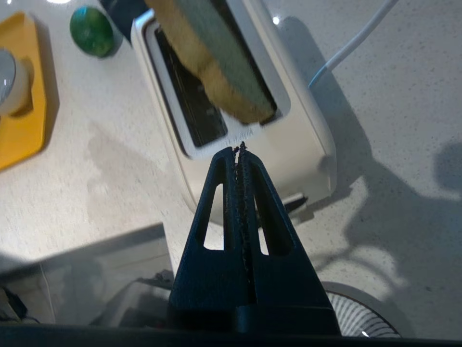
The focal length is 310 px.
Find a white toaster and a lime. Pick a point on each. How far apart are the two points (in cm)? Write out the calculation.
White toaster: pixel (304, 145), depth ≈ 22.8 cm
Lime: pixel (91, 31), depth ≈ 48.3 cm
Offset across the image ≈ 32.0 cm
Depth offset = 48.3 - 22.8 = 25.5 cm
Distance = √(offset across the image² + depth offset²) = √(32.0² + 25.5²) = 40.9 cm
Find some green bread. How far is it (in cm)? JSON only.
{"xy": [223, 62], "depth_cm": 22.6}
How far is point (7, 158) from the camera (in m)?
0.559
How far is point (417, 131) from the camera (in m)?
0.351
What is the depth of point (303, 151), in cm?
22.9
